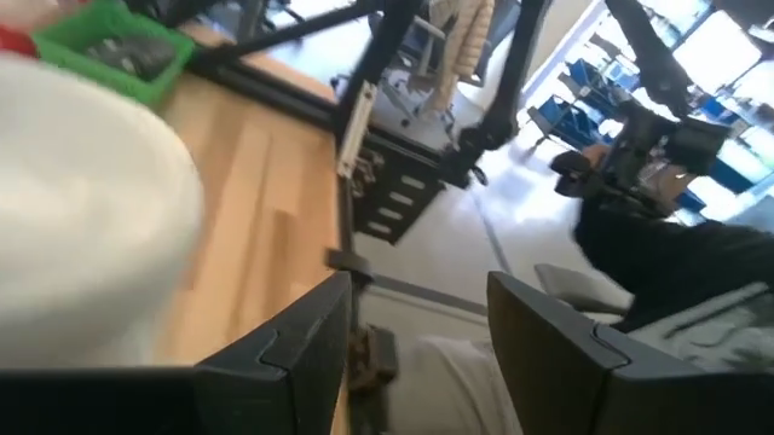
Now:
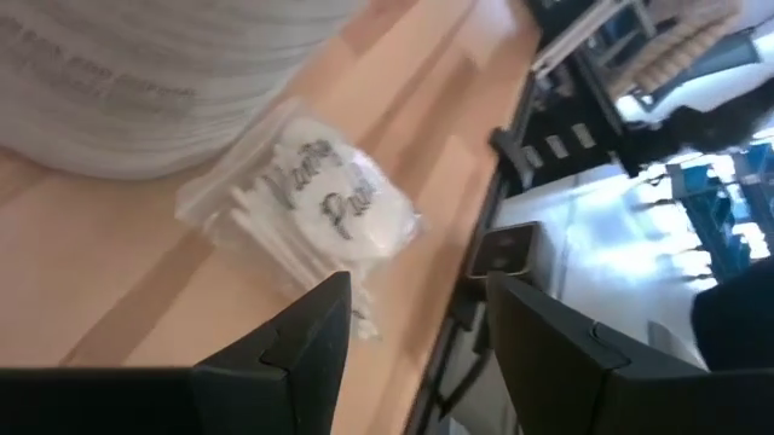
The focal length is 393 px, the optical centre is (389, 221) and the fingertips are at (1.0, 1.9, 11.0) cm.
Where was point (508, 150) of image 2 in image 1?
[346, 263]
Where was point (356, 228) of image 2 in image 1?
out of view
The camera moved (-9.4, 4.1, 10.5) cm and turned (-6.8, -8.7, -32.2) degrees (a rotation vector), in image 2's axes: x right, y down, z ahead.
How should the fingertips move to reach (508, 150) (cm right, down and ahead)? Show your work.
Same point in image 1: (346, 263)
Lens distortion: small
Without the rotation = (346, 263) rotated by (6.8, 8.7, 32.2) degrees = (400, 206)
Parallax in x = 400 - 508 = -108 px
Pixels from centre = 400 - 389 = 11 px
Depth = (focal length · move right - pixels from centre · move ahead) / parallax = (393 · (-9.4) - 11 · 10.5) / (-108) = (-3694.2 - 115.5) / (-108) = -3809.7 / (-108) = 35.3 cm
Right of the camera = (x - centre x) · depth / focal length = (508 - 389) · 35.3 / 393 = 10.7 cm
Down from the camera = (y - centre y) · depth / focal length = (150 - 221) · 35.3 / 393 = -6.4 cm
Offset = (right, down, depth) - fingertips = (10.7, -6.4, 35.3) - (1.0, 1.9, 11.0) = (9.7, -8.3, 24.3) cm
If I closed now, would that point be between the fingertips? no
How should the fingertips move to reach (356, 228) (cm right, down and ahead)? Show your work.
Same point in image 1: out of view, so can't triangulate
Estimated depth ≈ 16.8 cm
Right of the camera = (x - centre x) · depth / focal length = (356 - 389) · 16.8 / 393 = -1.4 cm
Down from the camera = (y - centre y) · depth / focal length = (228 - 221) · 16.8 / 393 = 0.3 cm
Offset = (right, down, depth) - fingertips = (-1.4, 0.3, 16.8) - (1.0, 1.9, 11.0) = (-2.4, -1.6, 5.8) cm
If I closed now, would that point be between the fingertips? no
